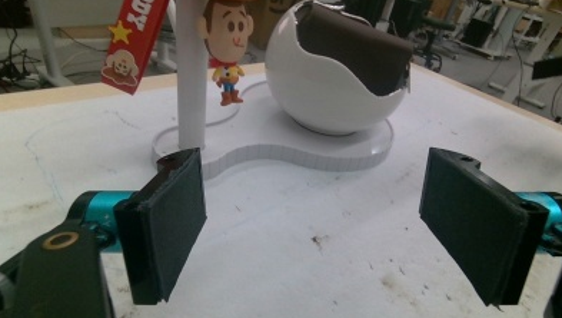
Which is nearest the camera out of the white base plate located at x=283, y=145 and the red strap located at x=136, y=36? That's the red strap.
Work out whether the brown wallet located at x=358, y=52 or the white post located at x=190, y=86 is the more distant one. The brown wallet, it's more distant.
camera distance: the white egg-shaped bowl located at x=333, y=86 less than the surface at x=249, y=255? no
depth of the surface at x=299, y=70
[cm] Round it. It's roughly 25 cm from the lens.
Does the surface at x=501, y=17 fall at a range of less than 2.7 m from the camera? no
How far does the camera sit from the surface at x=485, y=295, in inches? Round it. Close to 3 in.
